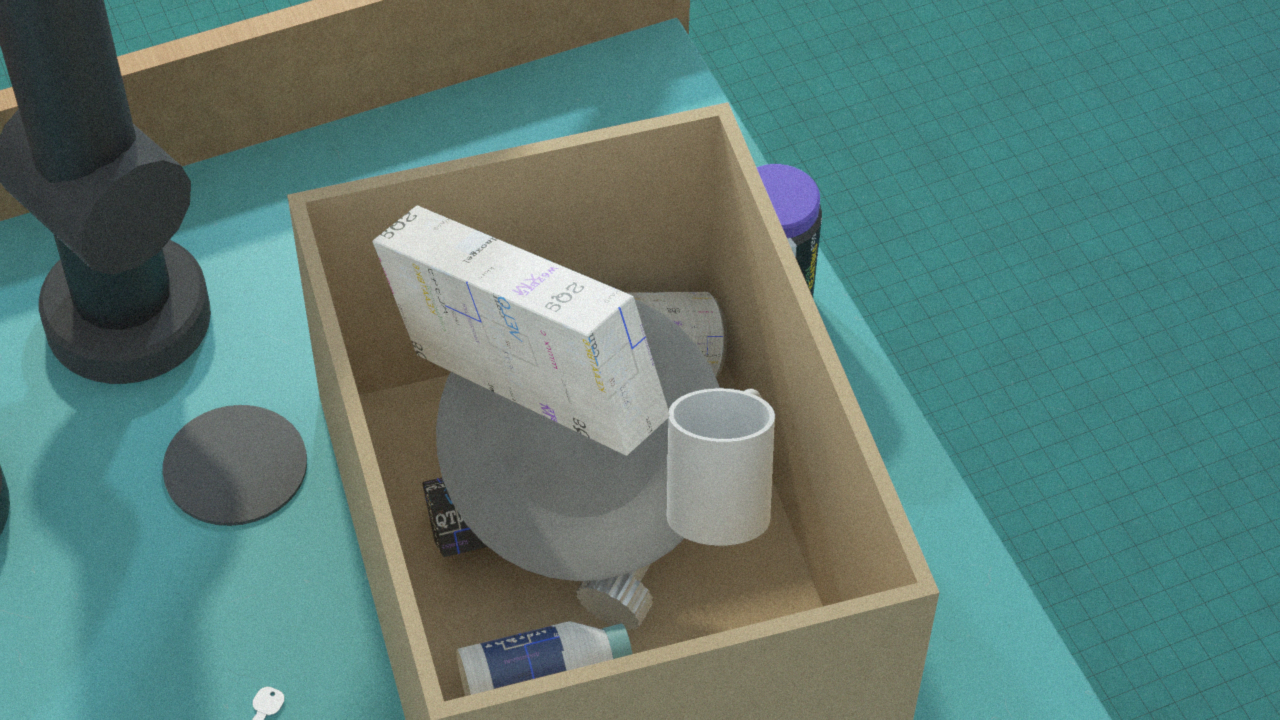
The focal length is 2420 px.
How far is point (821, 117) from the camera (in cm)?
292.8
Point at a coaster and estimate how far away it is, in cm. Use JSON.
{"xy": [234, 465], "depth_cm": 170.4}
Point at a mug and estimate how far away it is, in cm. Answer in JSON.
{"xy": [720, 466], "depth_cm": 150.1}
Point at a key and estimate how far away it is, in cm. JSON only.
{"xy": [267, 703], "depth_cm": 159.1}
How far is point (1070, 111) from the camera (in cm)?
293.8
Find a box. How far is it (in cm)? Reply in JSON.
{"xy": [524, 328], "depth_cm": 144.9}
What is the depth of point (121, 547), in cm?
166.6
